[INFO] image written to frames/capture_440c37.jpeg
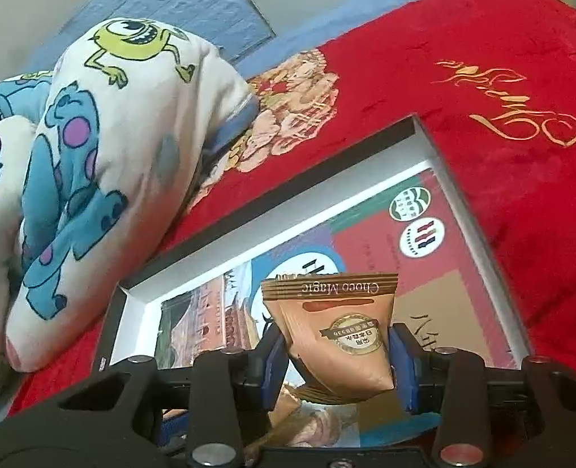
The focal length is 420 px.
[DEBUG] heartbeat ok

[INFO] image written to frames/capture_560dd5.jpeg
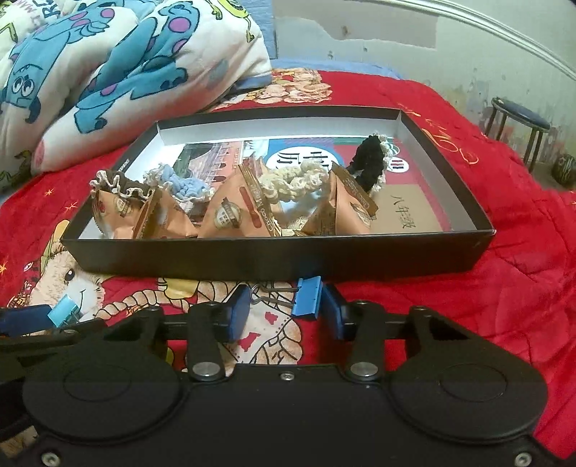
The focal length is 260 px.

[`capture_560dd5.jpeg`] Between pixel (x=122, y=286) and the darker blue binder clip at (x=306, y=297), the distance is 13.8 cm.
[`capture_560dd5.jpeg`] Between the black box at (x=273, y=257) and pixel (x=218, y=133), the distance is 22.3 cm.
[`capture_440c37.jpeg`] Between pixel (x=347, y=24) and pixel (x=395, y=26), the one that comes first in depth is pixel (x=395, y=26).
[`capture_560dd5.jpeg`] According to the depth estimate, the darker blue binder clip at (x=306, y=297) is 15.6 cm from the camera.
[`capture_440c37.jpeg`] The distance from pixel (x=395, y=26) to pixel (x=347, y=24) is 19.0 cm.
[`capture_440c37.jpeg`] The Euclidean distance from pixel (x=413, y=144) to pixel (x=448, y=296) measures 12.7 cm.
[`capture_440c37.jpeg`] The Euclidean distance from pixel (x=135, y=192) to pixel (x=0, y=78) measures 110.2 cm.
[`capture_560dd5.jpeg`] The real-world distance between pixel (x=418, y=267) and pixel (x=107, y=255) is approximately 21.5 cm.
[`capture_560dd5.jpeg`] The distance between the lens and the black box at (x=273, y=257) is 15.5 cm.
